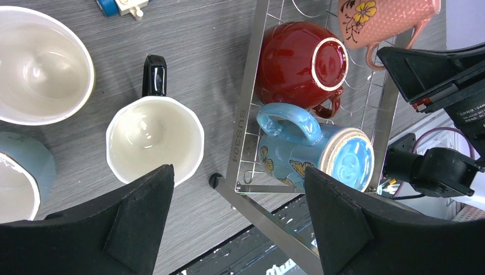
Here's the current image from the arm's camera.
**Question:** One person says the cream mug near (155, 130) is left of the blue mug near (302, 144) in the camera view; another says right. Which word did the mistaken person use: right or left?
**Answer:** right

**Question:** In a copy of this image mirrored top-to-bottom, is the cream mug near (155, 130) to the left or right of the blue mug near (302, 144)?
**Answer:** left

